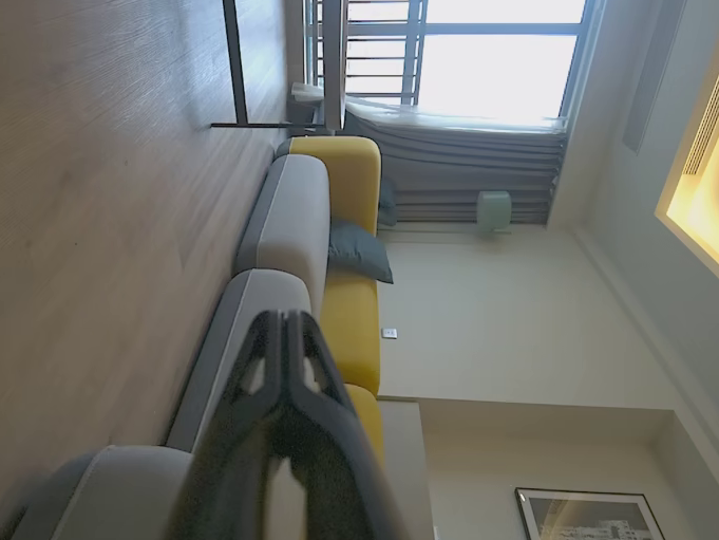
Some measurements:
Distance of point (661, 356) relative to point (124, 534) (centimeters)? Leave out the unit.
317.7
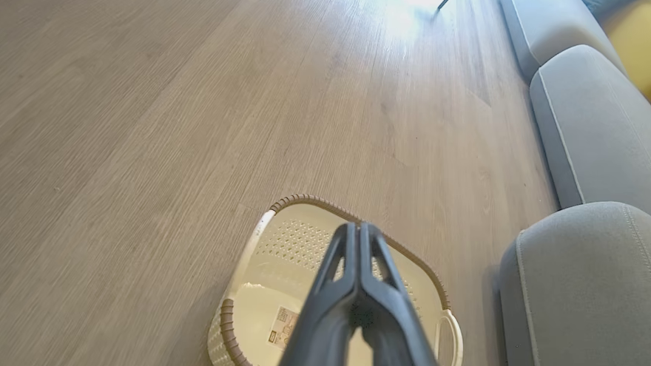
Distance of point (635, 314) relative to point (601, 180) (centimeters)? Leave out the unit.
71.7
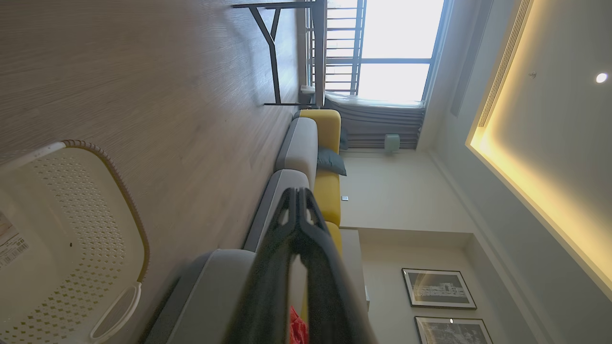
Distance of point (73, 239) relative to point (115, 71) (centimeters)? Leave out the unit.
38.8
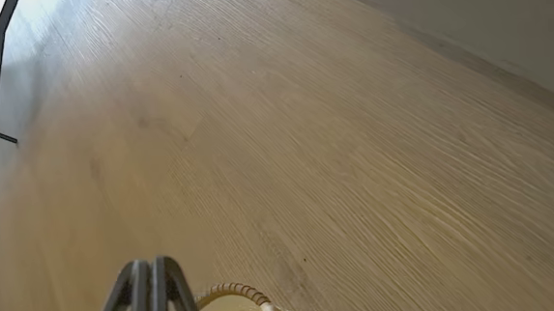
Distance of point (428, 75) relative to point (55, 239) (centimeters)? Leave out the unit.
85.5
